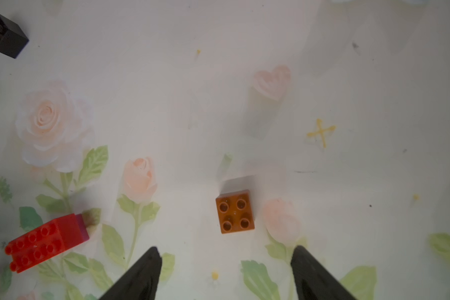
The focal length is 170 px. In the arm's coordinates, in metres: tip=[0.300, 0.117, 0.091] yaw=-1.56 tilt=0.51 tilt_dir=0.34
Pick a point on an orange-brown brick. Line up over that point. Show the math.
Orange-brown brick: at (235, 212)
Going straight down, the gripper lands at: (238, 216)
Error right in the picture ≈ -0.003 m
Error up in the picture ≈ 0.004 m
Picture right, in the arm's axes = (cos(yaw), sin(yaw)) = (cos(-1.56), sin(-1.56)) = (0.011, -1.000)
Picture up, in the arm's axes = (-sin(yaw), cos(yaw)) = (1.000, 0.011)
Move = error right · picture right + error up · picture up = -0.003 · (0.011, -1.000) + 0.004 · (1.000, 0.011) = (0.004, 0.003) m
New position = tip + move = (0.300, 0.117) + (0.004, 0.003) = (0.304, 0.120) m
Length of the move = √(0.004² + 0.003²) = 0.005 m
Lined up before moving (within 0.02 m)? 0.005 < 0.02, so yes
